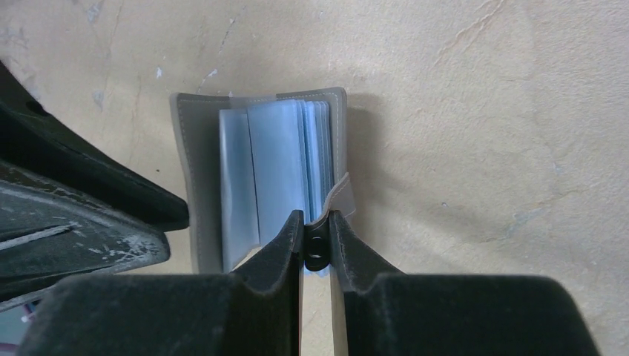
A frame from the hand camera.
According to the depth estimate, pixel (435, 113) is 16.4 centimetres from the camera.
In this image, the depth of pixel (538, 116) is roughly 14.5 centimetres.
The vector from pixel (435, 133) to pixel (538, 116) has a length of 4.5 centimetres.
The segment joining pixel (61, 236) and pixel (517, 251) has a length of 20.1 centimetres.
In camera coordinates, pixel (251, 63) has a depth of 20.5 centimetres.
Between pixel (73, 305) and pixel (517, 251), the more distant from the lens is pixel (517, 251).
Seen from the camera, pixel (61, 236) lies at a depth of 11.8 centimetres.
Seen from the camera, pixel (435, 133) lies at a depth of 16.6 centimetres.
